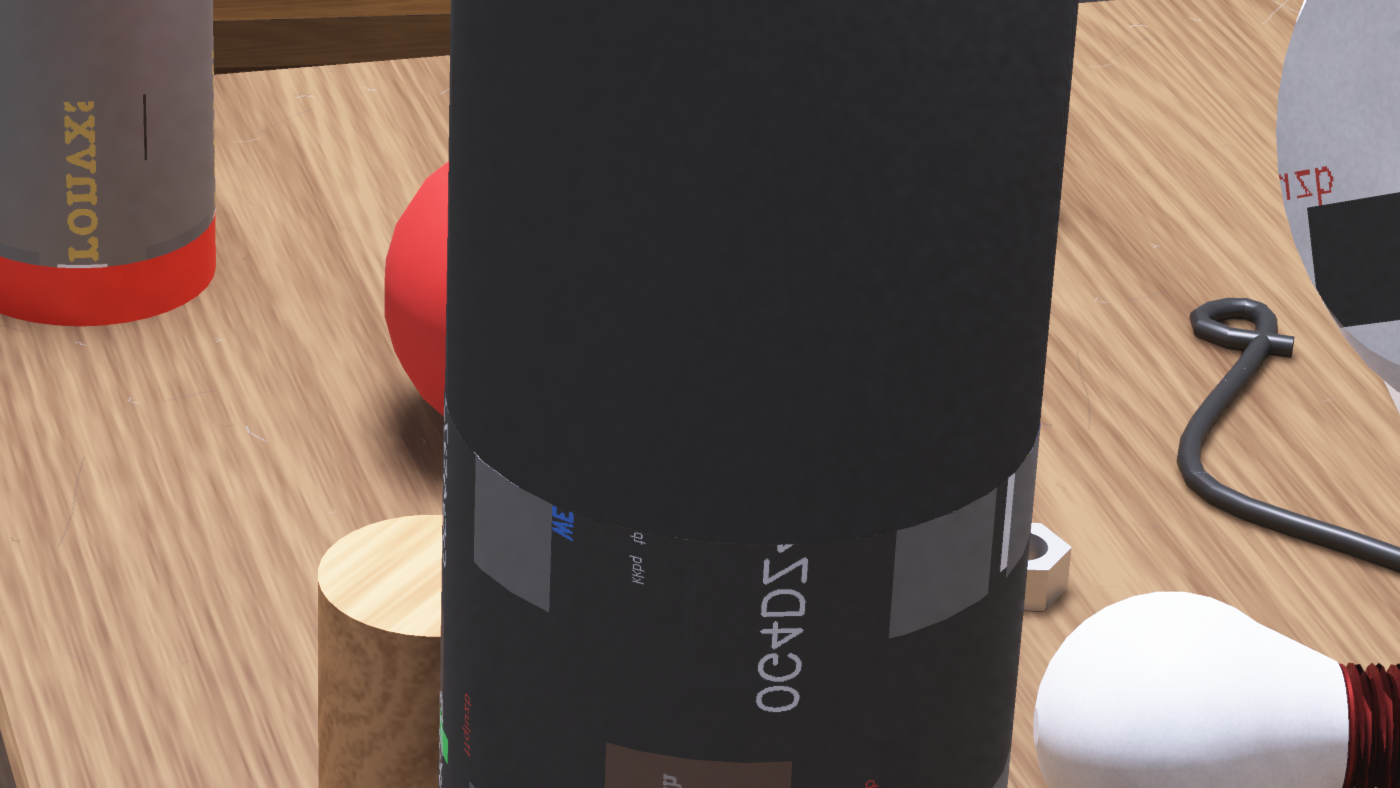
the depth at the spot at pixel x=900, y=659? About 599 millimeters from the camera.
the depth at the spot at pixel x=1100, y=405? About 951 millimeters from the camera.
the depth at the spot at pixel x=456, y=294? About 599 millimeters from the camera.
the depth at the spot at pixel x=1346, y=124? About 492 millimeters from the camera.
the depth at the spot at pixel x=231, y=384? About 942 millimeters from the camera.
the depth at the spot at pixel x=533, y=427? About 587 millimeters from the camera.
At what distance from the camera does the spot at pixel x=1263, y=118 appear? I'd estimate 1094 millimeters.
